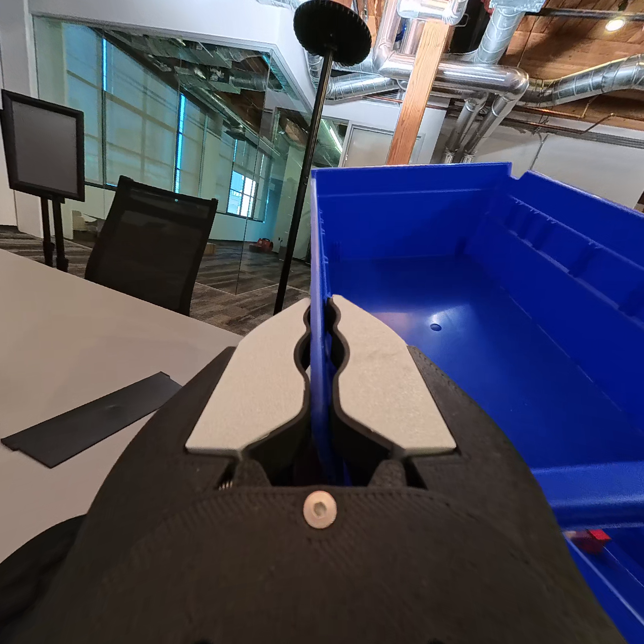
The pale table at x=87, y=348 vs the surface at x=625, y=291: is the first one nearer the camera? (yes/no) no
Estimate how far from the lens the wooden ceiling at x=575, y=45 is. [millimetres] ~2797 mm
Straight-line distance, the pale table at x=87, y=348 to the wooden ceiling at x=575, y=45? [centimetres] ~480.3 cm
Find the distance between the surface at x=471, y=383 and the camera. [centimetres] ~19.5 cm
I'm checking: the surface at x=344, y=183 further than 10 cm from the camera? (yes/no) yes
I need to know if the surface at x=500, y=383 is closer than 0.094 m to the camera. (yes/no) no
